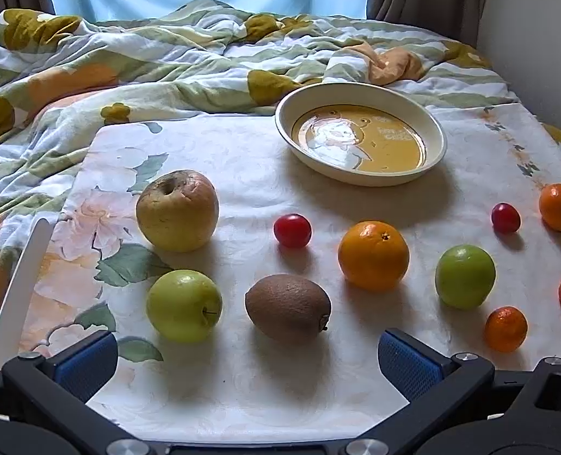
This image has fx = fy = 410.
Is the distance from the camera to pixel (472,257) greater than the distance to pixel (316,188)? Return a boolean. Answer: false
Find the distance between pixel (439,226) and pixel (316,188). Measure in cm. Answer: 12.9 centimetres
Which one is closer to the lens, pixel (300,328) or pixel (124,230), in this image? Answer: pixel (300,328)
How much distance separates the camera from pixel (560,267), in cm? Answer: 34.8 centimetres
